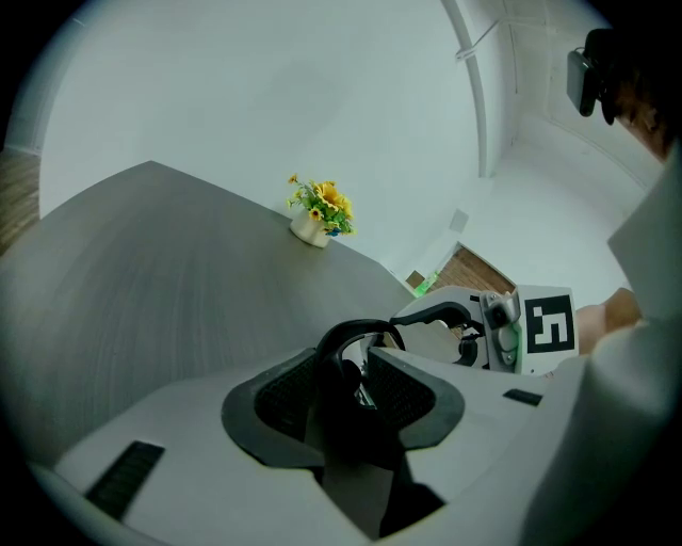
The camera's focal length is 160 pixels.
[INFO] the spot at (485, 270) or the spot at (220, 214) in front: The spot at (220, 214)
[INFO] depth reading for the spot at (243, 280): 17.2 centimetres
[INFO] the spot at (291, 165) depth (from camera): 43.8 centimetres
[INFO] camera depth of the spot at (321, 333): 18.7 centimetres
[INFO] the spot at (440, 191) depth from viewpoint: 98.1 centimetres
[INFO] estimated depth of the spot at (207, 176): 32.2 centimetres
